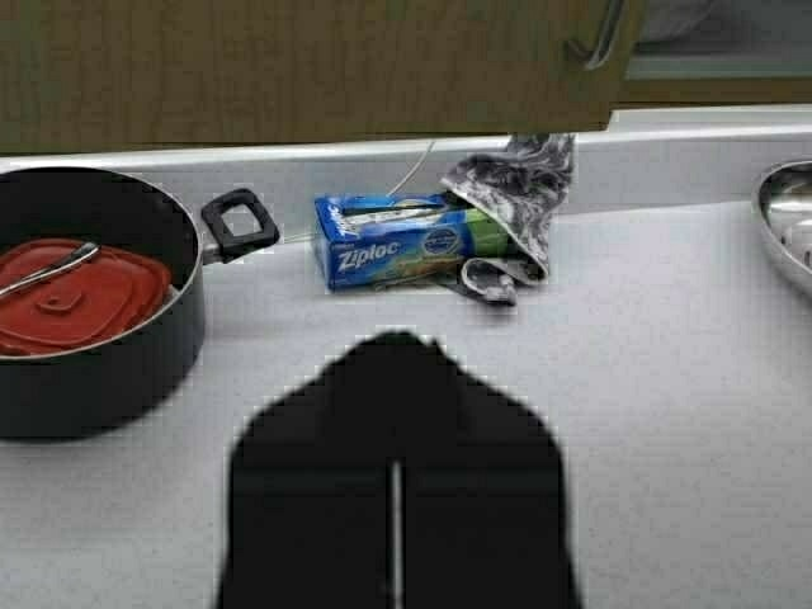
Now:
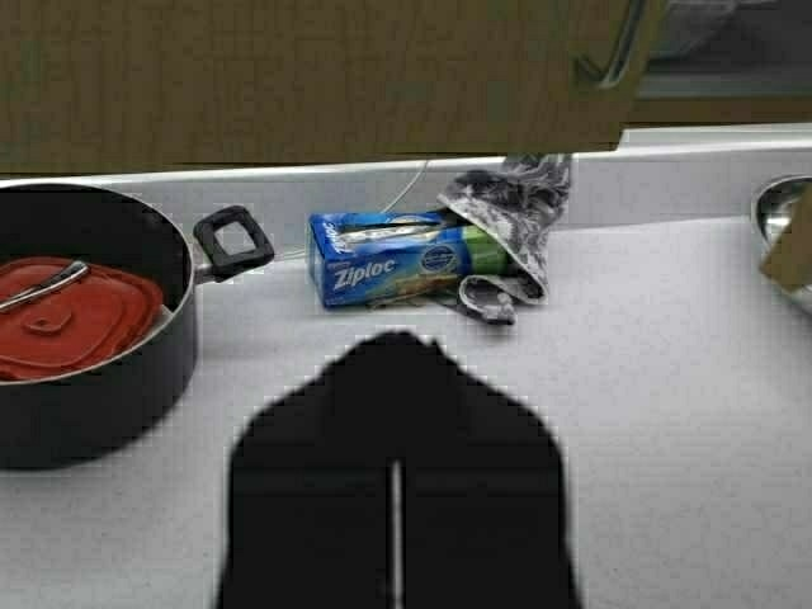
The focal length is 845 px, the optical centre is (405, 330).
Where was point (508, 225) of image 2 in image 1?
[510, 208]
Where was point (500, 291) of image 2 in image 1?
[501, 272]
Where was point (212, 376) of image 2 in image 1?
[220, 355]
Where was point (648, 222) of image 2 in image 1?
[651, 205]
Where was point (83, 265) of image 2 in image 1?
[94, 246]
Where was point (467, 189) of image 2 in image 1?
[470, 173]
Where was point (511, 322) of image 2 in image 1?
[512, 303]
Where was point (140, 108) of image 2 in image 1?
[143, 87]
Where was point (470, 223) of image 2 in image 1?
[472, 207]
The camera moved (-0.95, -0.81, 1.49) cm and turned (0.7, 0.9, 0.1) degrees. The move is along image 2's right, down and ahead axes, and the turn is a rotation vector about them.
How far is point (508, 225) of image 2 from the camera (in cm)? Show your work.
Match in image 1: (510, 208)
Lens distortion: small
Without the rotation = (510, 208) rotated by (-0.7, -0.9, -0.1) degrees = (496, 219)
Parallax in x = 496 - 508 = -12 px
Pixels from centre = 496 - 405 = 91 px
Depth = (focal length * move right - pixels from centre * move ahead) / parallax = (845 * (-0.95) - 91 * 1.49) / (-12) = (-802.75 - 135.59) / (-12) = -938.34 / (-12) = 78.2 cm
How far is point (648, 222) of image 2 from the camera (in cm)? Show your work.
Match in image 1: (651, 205)
Lens distortion: small
Without the rotation = (651, 205) rotated by (-0.7, -0.9, -0.1) degrees = (636, 216)
Parallax in x = 636 - 648 = -12 px
Pixels from centre = 636 - 405 = 231 px
Depth = (focal length * move right - pixels from centre * move ahead) / parallax = (845 * (-0.95) - 231 * 1.49) / (-12) = (-802.75 - 344.19) / (-12) = -1146.94 / (-12) = 95.6 cm
